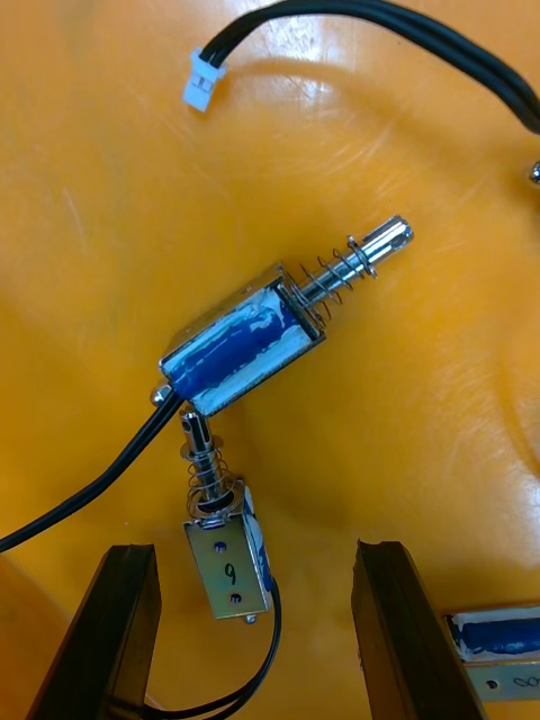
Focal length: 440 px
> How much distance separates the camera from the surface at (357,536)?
Around 11.2 centimetres
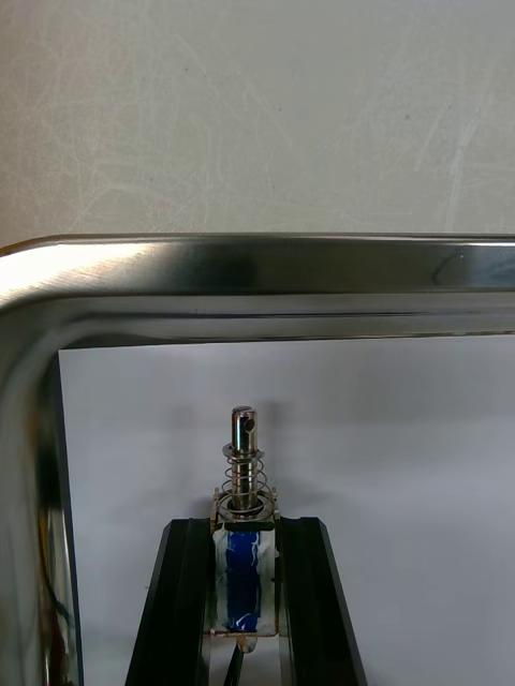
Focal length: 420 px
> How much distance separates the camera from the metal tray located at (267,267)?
Around 8.1 centimetres
